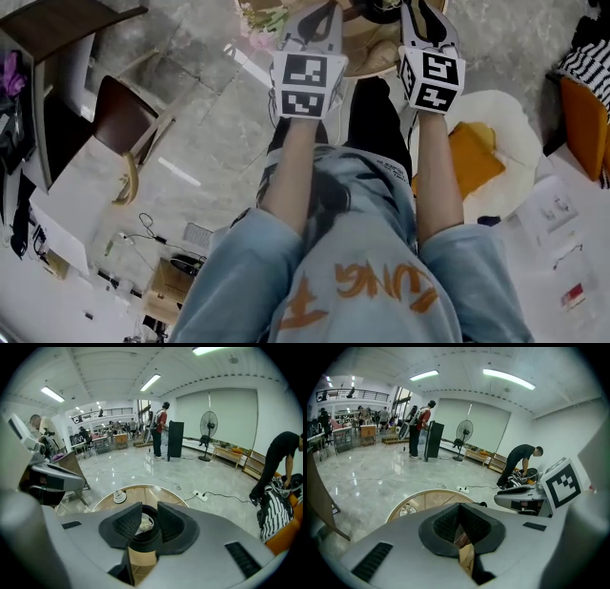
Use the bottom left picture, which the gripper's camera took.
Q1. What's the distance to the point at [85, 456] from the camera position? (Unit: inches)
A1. Approx. 107.1 in.

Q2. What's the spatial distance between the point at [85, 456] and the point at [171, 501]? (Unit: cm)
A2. Approx. 405.1 cm.

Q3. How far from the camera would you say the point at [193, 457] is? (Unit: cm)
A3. Approx. 212.7 cm.

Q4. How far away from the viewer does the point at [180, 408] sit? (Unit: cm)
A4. Approx. 273.1 cm.

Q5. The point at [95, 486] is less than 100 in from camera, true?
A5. Yep.

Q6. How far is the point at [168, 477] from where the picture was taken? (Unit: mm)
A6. Approx. 1300 mm.

